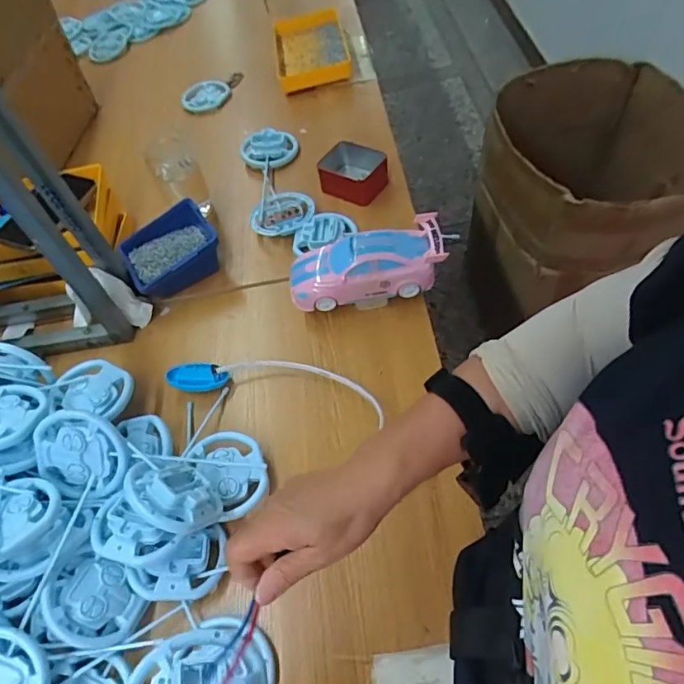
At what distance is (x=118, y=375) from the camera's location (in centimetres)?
63.0

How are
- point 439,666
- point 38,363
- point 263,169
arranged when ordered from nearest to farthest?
point 439,666
point 38,363
point 263,169

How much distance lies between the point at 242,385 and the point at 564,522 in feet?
1.754

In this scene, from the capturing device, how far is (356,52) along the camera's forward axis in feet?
3.296

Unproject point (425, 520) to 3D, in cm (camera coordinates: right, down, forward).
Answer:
(8.7, 18.8, 53.5)

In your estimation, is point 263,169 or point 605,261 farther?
point 605,261

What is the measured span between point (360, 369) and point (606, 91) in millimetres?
1006

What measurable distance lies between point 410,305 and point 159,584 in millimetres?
441

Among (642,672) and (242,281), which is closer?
(642,672)

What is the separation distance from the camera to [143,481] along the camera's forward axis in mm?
502

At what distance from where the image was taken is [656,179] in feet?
4.165

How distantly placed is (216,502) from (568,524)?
42.7 centimetres

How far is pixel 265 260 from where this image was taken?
0.799m

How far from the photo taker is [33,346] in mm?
724

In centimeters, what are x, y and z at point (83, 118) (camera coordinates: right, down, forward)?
(-52.3, -45.0, 104.9)

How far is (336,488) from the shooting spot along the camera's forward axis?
0.356 m

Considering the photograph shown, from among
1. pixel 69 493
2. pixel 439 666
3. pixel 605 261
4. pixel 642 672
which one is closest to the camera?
pixel 642 672

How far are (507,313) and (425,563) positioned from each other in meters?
1.267

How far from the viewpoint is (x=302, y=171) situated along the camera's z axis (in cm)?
89.5

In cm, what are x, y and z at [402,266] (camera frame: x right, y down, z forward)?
(7.5, -9.4, 66.0)

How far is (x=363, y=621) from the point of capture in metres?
0.494

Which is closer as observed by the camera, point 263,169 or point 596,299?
point 596,299

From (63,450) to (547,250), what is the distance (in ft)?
3.189
